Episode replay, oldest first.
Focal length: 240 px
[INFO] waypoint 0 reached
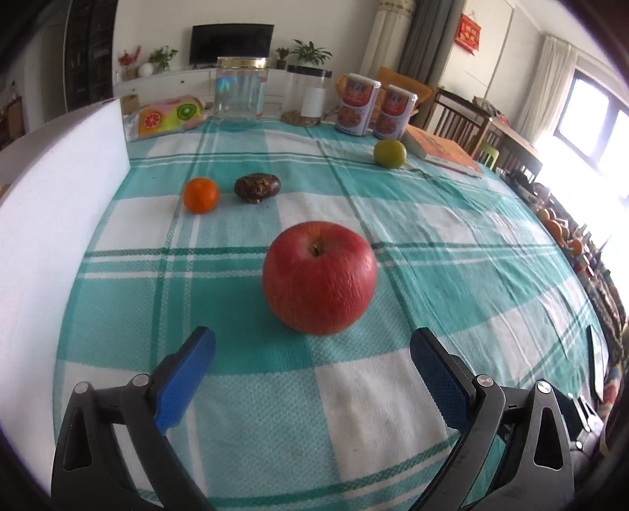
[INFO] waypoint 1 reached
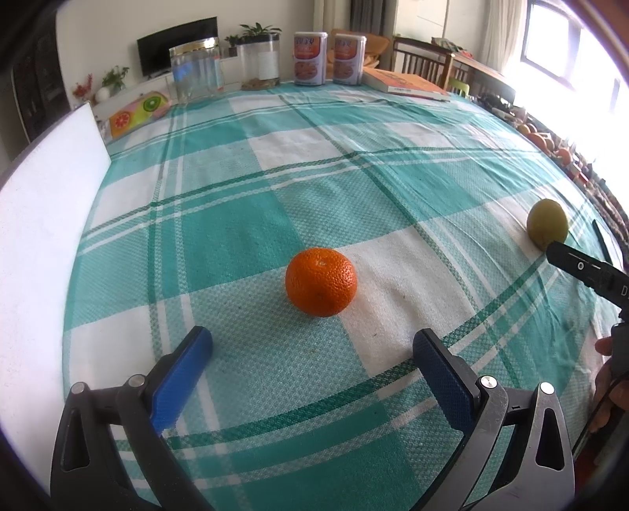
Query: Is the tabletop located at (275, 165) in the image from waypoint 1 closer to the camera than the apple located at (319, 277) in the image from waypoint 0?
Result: no
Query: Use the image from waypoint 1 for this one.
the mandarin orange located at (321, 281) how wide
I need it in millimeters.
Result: 33mm
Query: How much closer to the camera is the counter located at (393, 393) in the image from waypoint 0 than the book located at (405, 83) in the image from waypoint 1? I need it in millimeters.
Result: 266mm
